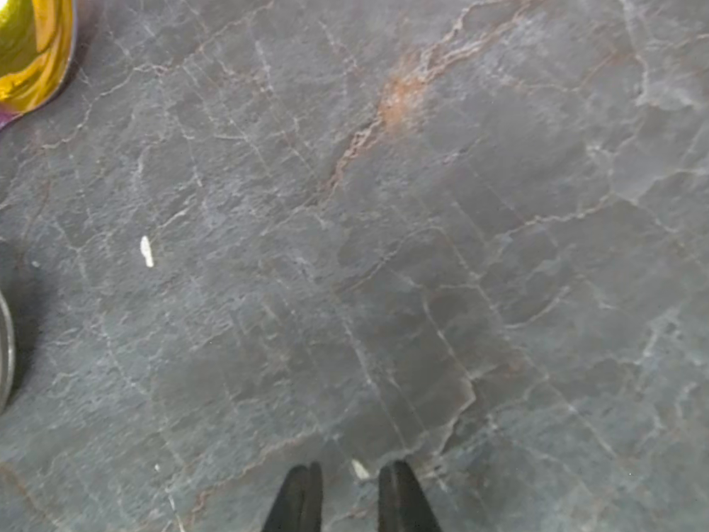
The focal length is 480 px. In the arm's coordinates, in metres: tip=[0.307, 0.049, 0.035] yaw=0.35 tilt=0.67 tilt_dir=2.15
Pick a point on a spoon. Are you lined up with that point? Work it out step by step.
Spoon: pixel (25, 7)
Going straight down, the gripper lands at: (372, 448)
Error right in the image ≈ -0.101 m
Error up in the image ≈ 0.115 m
Image right, in the arm's axes = (cos(yaw), sin(yaw)) = (cos(0.35), sin(0.35)) = (0.939, 0.343)
Image up, in the arm's axes = (-sin(yaw), cos(yaw)) = (-0.343, 0.939)
Move = error right × image right + error up × image up = -0.101 × (0.939, 0.343) + 0.115 × (-0.343, 0.939) = (-0.134, 0.073) m
Target = tip + move = (0.307, 0.049) + (-0.134, 0.073) = (0.173, 0.122) m
Length of the move = √((-0.134)² + 0.073²) = 0.153 m
Lined up (within 0.02 m)? 0.153 ≥ 0.02, so no
